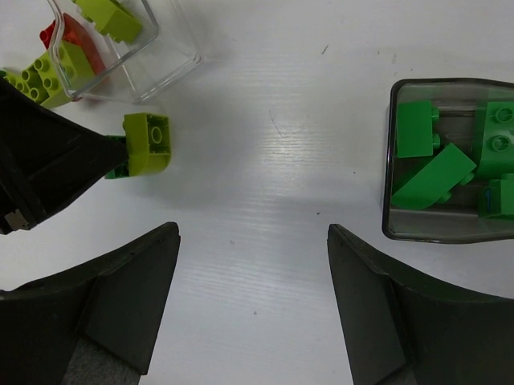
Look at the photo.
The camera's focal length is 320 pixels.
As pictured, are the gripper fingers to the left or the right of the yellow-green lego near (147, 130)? right
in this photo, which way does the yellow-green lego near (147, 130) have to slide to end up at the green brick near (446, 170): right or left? right
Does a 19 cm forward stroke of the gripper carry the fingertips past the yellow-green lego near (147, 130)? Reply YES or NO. YES
